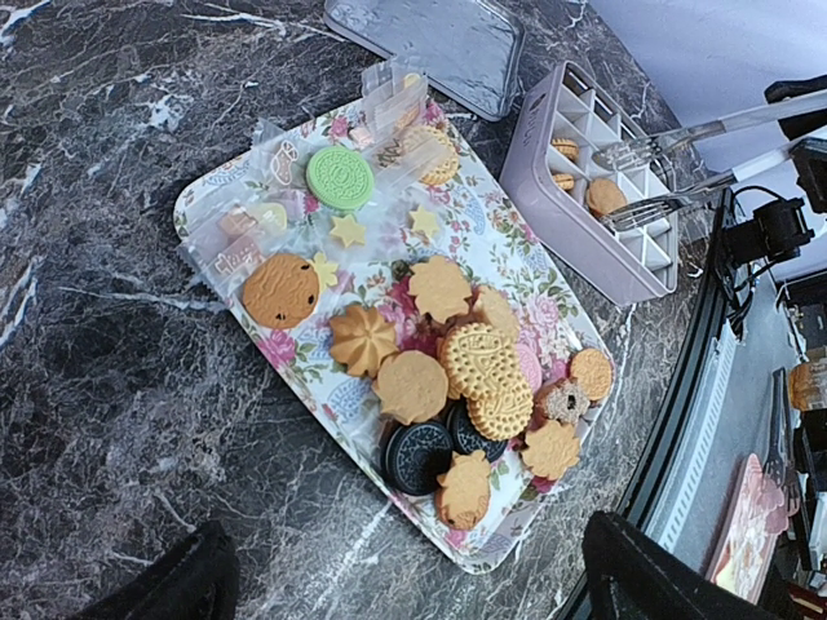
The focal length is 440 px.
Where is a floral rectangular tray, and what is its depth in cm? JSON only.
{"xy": [483, 233], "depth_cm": 32.2}
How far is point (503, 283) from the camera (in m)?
0.319
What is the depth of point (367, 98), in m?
0.266
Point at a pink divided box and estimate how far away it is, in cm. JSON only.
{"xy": [629, 265], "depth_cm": 33.1}
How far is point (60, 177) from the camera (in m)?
0.193
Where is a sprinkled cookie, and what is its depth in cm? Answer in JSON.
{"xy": [279, 297], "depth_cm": 23.2}
